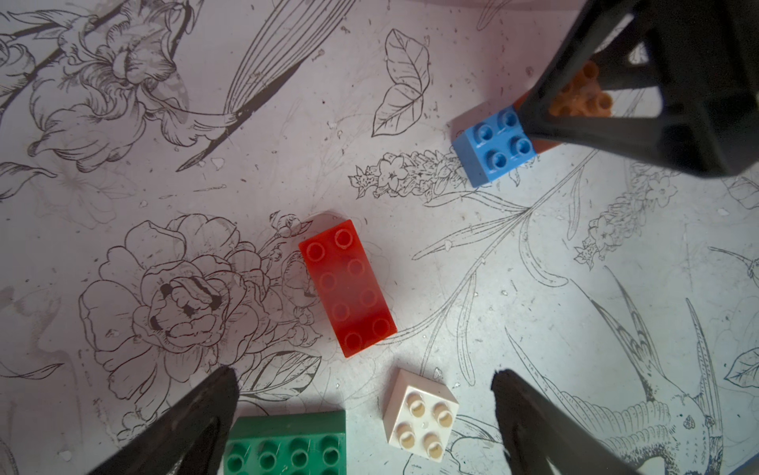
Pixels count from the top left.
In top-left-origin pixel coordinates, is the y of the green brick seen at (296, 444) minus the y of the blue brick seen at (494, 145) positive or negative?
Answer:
positive
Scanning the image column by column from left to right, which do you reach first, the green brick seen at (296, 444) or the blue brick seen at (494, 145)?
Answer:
the green brick
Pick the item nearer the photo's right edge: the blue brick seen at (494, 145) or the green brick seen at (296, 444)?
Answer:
the blue brick
